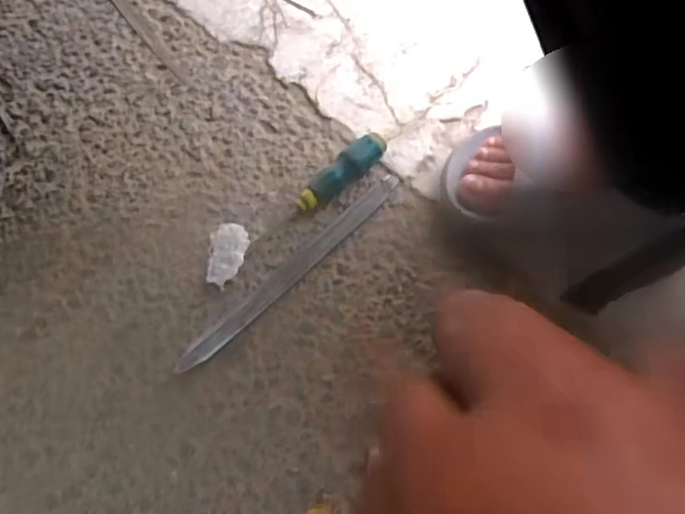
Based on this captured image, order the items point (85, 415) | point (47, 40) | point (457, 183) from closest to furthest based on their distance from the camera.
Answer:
1. point (85, 415)
2. point (457, 183)
3. point (47, 40)

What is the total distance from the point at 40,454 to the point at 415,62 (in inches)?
20.45

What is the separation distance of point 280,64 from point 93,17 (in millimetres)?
211

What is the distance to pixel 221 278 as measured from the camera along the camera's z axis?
53.0 centimetres

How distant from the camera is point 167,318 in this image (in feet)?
1.728

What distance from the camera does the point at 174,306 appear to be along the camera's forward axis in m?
0.531

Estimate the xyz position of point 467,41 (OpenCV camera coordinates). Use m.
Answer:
(0.133, -0.230, 0.636)

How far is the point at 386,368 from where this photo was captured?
1.716ft

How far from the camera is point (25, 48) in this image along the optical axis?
0.610 meters

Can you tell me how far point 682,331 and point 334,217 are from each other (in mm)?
315

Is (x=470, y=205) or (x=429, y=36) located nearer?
(x=470, y=205)

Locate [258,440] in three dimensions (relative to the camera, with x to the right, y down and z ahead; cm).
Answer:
(-7.2, 15.7, 50.0)

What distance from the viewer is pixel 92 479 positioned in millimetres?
481

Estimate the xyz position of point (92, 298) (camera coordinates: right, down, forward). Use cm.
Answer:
(-22.9, 3.8, 52.7)

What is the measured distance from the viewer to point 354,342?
1.740 ft

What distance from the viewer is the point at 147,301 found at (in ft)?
1.739

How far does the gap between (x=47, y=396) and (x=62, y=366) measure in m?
0.028

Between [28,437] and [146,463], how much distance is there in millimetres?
104

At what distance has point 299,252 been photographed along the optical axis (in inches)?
21.74

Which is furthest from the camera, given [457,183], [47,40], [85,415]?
[47,40]

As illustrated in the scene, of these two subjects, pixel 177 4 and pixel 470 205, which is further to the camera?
pixel 177 4

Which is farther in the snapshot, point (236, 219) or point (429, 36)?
point (429, 36)

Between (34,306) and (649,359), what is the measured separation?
0.539 meters
